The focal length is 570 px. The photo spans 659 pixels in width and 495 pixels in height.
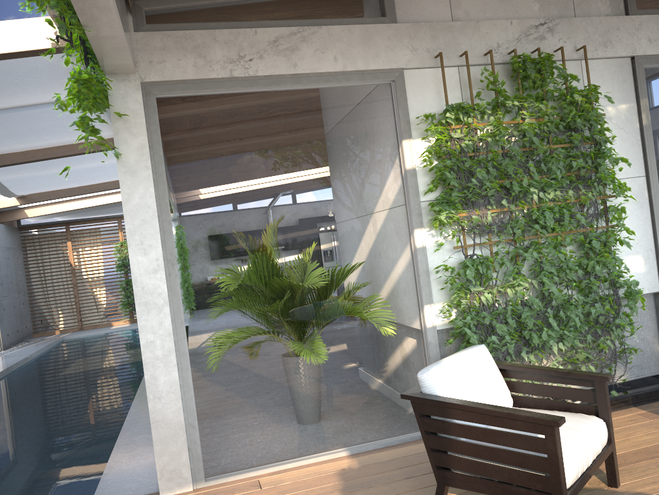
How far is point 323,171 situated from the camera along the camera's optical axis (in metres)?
4.00

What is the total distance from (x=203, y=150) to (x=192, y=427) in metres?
1.81

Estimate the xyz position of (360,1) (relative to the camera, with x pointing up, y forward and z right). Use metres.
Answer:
(1.77, 4.11, 0.22)

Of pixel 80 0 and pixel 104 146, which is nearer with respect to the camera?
pixel 80 0

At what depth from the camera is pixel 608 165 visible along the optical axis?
4536 millimetres

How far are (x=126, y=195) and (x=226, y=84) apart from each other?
99cm

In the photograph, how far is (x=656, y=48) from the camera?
4631mm

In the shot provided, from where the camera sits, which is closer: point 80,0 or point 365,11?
point 80,0

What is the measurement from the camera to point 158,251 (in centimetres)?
367

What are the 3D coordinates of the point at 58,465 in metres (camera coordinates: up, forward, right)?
(-1.83, 4.81, -2.29)

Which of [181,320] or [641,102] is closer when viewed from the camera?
[181,320]

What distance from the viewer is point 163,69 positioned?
3.71 meters

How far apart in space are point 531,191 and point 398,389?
170cm

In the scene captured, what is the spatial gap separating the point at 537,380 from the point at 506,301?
95 centimetres

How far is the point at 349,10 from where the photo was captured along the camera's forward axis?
4087 mm

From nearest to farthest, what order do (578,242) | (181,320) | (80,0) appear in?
(80,0), (181,320), (578,242)

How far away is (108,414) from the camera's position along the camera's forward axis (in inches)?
249

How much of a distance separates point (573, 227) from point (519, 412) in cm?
219

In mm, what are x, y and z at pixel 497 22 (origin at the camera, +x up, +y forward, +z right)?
(1688, 4296, 1262)

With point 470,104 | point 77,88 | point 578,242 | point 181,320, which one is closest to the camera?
point 77,88

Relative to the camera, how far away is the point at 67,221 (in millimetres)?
16023

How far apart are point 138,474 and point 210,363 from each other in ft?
3.78

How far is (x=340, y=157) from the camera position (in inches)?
159
